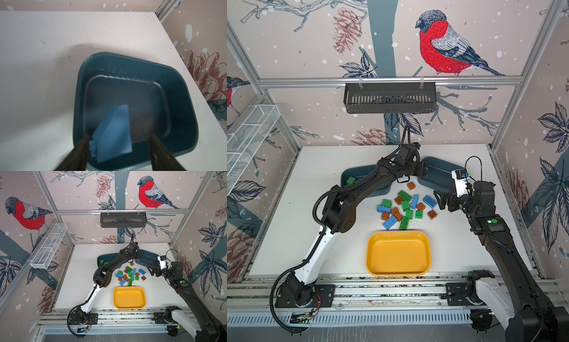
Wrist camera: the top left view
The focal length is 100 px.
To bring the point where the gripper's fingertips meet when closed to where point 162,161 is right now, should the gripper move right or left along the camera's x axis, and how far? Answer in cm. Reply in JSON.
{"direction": "right", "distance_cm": 3.0}

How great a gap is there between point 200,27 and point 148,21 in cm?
19.6

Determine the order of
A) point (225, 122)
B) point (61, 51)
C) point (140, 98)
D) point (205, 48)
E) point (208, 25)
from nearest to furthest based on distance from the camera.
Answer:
point (61, 51), point (140, 98), point (208, 25), point (205, 48), point (225, 122)

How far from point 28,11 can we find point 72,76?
0.171 m

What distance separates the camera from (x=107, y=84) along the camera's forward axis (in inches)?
8.57

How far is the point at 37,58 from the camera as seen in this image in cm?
18.8

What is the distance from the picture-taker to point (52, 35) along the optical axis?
0.211 meters

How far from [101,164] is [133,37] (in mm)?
306

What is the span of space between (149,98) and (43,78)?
23.7 cm

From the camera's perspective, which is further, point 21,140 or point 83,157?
point 21,140

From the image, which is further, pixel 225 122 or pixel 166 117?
pixel 225 122

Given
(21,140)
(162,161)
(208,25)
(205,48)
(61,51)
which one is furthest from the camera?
(205,48)

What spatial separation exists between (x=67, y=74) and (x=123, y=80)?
12.4 cm

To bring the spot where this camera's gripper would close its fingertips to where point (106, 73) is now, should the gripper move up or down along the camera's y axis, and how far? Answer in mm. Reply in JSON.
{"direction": "up", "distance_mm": 74}

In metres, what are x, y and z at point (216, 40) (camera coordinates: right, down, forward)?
(0.363, -0.149, 0.311)

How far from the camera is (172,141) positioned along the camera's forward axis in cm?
20.4

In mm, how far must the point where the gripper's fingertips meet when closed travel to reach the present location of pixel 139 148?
113

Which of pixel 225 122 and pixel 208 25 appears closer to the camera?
pixel 208 25

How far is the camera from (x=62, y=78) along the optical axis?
19.3 centimetres

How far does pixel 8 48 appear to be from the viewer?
177mm

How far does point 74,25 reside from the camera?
9.34 inches

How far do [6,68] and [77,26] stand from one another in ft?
0.515

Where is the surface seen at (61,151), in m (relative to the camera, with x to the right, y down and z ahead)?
(-0.083, 0.098, 0.161)

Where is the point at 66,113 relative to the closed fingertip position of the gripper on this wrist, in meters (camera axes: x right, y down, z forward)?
(-0.088, -0.002, 0.083)

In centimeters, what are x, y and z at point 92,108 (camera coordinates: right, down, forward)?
(-4.0, 4.1, 19.1)

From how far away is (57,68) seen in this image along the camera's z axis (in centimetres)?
19.5

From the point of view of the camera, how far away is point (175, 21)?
40.0 cm
